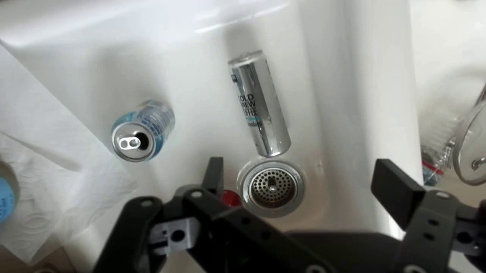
Operator: What is the maximum extent of the silver can near 261,106?
1: 10.0 inches
2: 6.3 inches
Robot: 2
Operator: the silver can near 261,106, width
1: 2.2 inches
2: 1.4 inches
3: 0.9 inches
4: 3.4 inches
Robot: 1
Operator: Of the blue can near 142,130 and the paper towel, which has the smaller depth?
1: the paper towel
2: the blue can
Robot: 1
